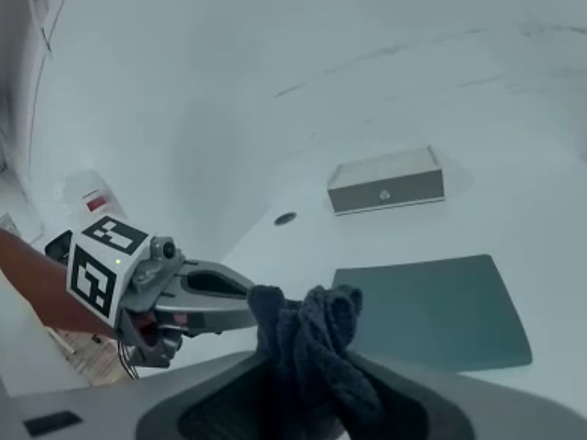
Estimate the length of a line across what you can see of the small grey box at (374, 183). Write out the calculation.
True span ≈ 22.5 cm
Edges: (328, 191), (440, 172)
Span in the image = √((440 - 328)² + (191 - 172)²) = 114 px
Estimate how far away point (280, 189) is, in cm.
68.1
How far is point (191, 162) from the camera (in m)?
0.737
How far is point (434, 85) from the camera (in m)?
0.382
